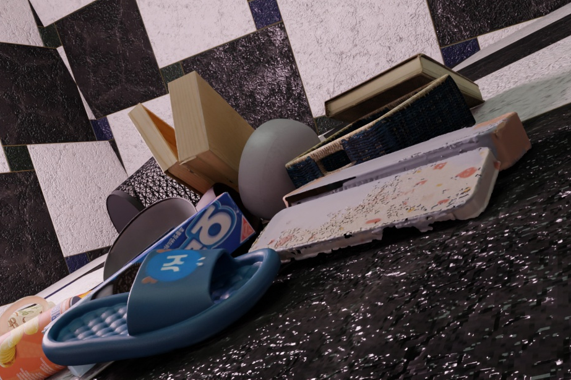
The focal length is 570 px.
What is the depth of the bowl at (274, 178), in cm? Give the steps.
Edges: (298, 121), (250, 212)
Physical span ≈ 13.1 cm
Span in the image = √((298 − 250)² + (212 − 121)²) = 103 px
Depth = focal length × physical span ÷ span in the image = 570 × 13.1 ÷ 103 = 72.5 cm
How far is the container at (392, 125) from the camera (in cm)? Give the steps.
Edges: (293, 182), (464, 97)
Physical span ≈ 22.2 cm
Span in the image = √((464 − 293)² + (182 − 97)²) = 191 px
Depth = focal length × physical span ÷ span in the image = 570 × 22.2 ÷ 191 = 66.3 cm
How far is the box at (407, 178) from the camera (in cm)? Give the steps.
Edges: (251, 246), (523, 153)
Physical span ≈ 24.1 cm
Span in the image = √((523 − 251)² + (246 − 153)²) = 287 px
Depth = focal length × physical span ÷ span in the image = 570 × 24.1 ÷ 287 = 47.9 cm
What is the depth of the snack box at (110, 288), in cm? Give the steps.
Edges: (68, 371), (248, 220)
Physical span ≈ 23.8 cm
Span in the image = √((248 − 68)² + (371 − 220)²) = 235 px
Depth = focal length × physical span ÷ span in the image = 570 × 23.8 ÷ 235 = 57.7 cm
